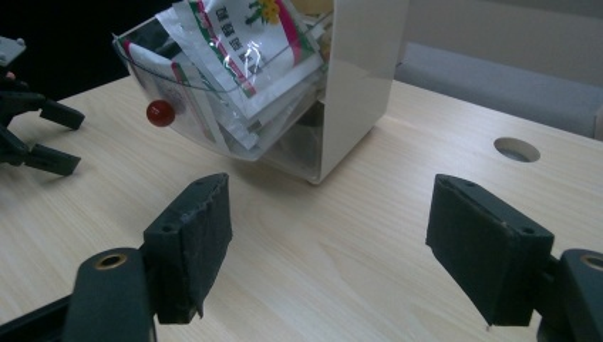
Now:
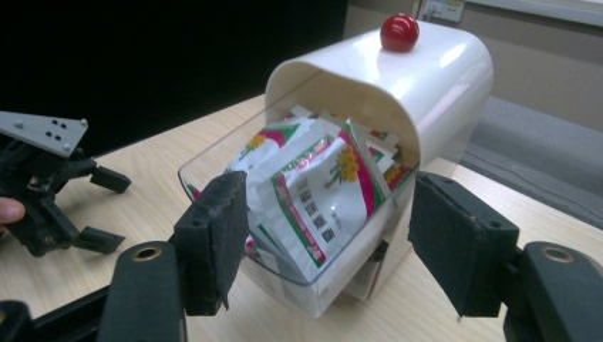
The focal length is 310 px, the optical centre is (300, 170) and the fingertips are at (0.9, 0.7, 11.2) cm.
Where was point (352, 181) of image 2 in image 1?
[274, 24]
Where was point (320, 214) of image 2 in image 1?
[245, 50]
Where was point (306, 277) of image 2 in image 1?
[236, 104]
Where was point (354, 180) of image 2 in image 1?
[277, 22]
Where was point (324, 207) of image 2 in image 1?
[249, 44]
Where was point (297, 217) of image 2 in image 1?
[222, 49]
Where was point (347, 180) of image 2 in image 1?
[269, 22]
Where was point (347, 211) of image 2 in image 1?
[273, 52]
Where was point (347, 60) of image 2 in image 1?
out of view
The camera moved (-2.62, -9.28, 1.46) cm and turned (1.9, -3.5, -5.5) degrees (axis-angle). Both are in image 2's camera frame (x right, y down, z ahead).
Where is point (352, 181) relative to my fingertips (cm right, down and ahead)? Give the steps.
In image 1: (274, 24)
Lens distortion: small
With the camera's turn undone = (274, 24) rotated by (-1.9, 3.5, 5.5) degrees = (307, 36)
Parallax in y = 36 - 181 = -145 px
Pixels from centre = 36 - 170 = -134 px
Depth = (focal length * move down - pixels from centre * move ahead) / parallax = (310 * (-9.28) - (-134) * 1.46) / (-145) = (-2876.8 - (-195.64)) / (-145) = -2681.16 / (-145) = 18.5 cm
Right of the camera = (x - centre x) * depth / focal length = (352 - 300) * 18.5 / 310 = 3.1 cm
Down from the camera = (y - centre y) * depth / focal length = (181 - 170) * 18.5 / 310 = 0.7 cm
From the fingertips = (right, down, depth) - fingertips = (3.1, 0.7, 18.5) - (0.9, 0.7, 11.2) = (2.2, 0.0, 7.3) cm
If I closed now, would that point be between the fingertips? no
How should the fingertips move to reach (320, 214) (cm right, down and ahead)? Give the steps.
In image 1: (245, 50)
Lens distortion: small
With the camera's turn undone = (245, 50) rotated by (-1.9, 3.5, 5.5) degrees = (276, 59)
Parallax in y = 59 - 214 = -155 px
Pixels from centre = 59 - 170 = -111 px
Depth = (focal length * move down - pixels from centre * move ahead) / parallax = (310 * (-9.28) - (-111) * 1.46) / (-155) = (-2876.8 - (-162.06)) / (-155) = -2714.74 / (-155) = 17.5 cm
Right of the camera = (x - centre x) * depth / focal length = (320 - 300) * 17.5 / 310 = 1.1 cm
Down from the camera = (y - centre y) * depth / focal length = (214 - 170) * 17.5 / 310 = 2.5 cm
From the fingertips = (right, down, depth) - fingertips = (1.1, 2.5, 17.5) - (0.9, 0.7, 11.2) = (0.2, 1.8, 6.3) cm
If I closed now, would that point be between the fingertips? no
